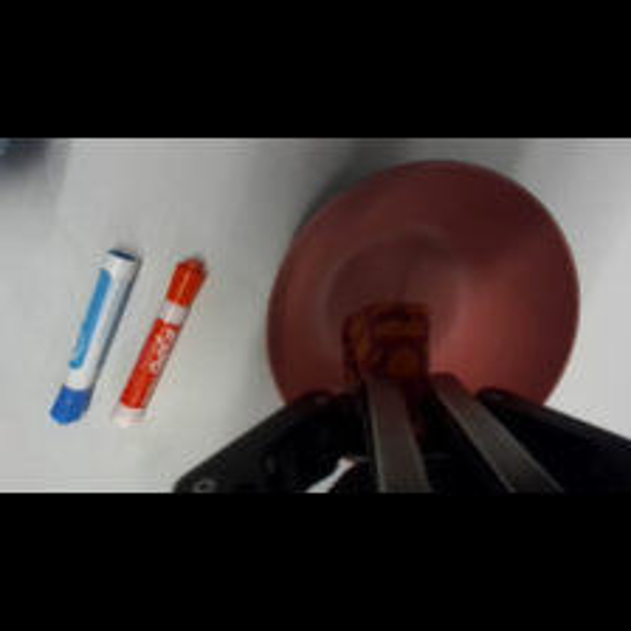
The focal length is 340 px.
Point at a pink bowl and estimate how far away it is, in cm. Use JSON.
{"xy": [494, 271], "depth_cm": 23.0}
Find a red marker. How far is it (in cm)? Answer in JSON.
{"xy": [190, 277], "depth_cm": 21.4}
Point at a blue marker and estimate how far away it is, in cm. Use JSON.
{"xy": [119, 271], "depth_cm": 20.9}
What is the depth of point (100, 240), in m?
0.218
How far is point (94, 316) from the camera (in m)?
0.213
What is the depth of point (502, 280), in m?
0.228
